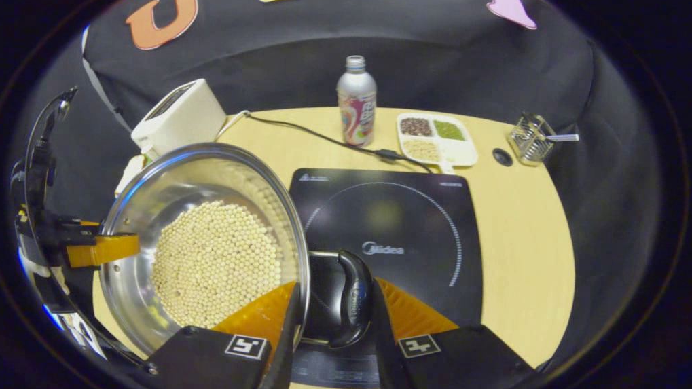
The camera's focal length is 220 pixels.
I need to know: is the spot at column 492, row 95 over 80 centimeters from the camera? No.
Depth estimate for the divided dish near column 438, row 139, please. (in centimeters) Approximately 41.1 centimeters.
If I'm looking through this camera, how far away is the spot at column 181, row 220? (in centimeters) Approximately 20.2 centimeters.
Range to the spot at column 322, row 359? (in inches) Approximately 6.7 inches.
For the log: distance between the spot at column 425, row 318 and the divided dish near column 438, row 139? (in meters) Approximately 0.407 meters.
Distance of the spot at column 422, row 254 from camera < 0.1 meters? No.
